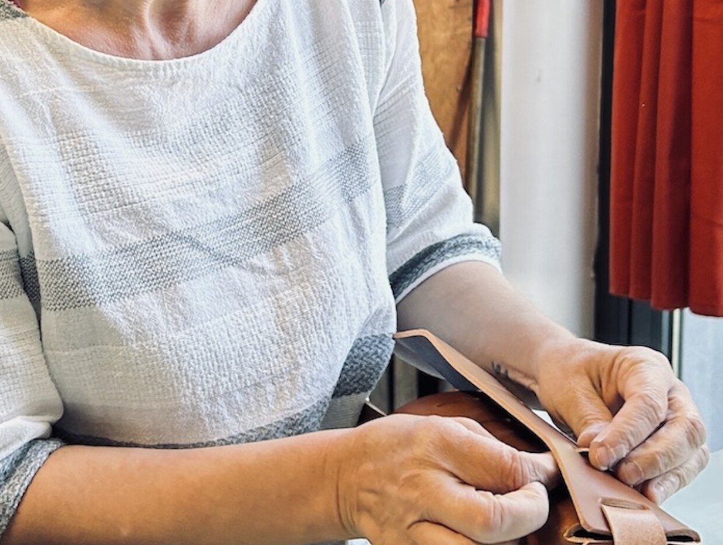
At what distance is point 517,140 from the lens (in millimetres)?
3240

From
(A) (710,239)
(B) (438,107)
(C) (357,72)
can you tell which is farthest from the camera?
(B) (438,107)

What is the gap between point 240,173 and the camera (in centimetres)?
118

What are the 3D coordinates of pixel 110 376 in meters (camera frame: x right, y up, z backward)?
(-0.21, -0.09, -1.08)

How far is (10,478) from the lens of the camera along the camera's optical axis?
3.27ft

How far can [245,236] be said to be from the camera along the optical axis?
46.1 inches

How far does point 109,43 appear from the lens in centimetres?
113

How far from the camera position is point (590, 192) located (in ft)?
11.2

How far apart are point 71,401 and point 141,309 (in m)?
0.10

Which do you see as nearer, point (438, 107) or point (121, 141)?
point (121, 141)

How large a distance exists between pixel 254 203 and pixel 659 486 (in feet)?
1.39

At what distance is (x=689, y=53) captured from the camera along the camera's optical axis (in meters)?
2.68

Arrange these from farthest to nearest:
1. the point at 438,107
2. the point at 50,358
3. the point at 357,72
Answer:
the point at 438,107, the point at 357,72, the point at 50,358

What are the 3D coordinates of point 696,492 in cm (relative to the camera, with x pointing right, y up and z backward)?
(31, -20, -126)

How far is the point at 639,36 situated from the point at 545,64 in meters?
0.45

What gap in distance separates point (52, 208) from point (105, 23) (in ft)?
0.63

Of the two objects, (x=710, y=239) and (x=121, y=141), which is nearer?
(x=121, y=141)

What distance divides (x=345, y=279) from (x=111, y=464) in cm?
32

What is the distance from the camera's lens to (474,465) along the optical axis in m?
0.91

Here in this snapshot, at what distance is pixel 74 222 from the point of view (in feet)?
3.49

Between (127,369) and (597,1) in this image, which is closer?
(127,369)

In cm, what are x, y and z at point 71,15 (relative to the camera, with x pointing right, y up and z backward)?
(-25, 22, -112)

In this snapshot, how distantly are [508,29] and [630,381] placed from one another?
2150mm
